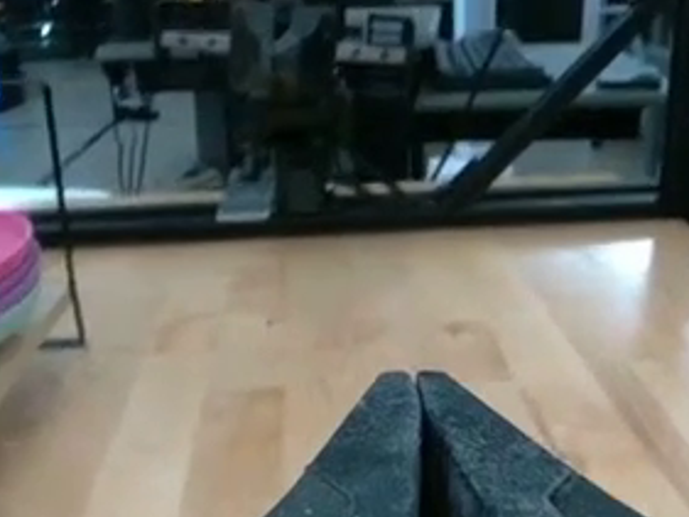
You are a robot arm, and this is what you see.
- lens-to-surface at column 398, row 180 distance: 81.7 cm.
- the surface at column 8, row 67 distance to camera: 452.7 cm.
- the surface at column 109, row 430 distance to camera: 44.1 cm.
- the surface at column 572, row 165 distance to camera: 87.7 cm.
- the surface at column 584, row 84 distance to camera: 72.0 cm.
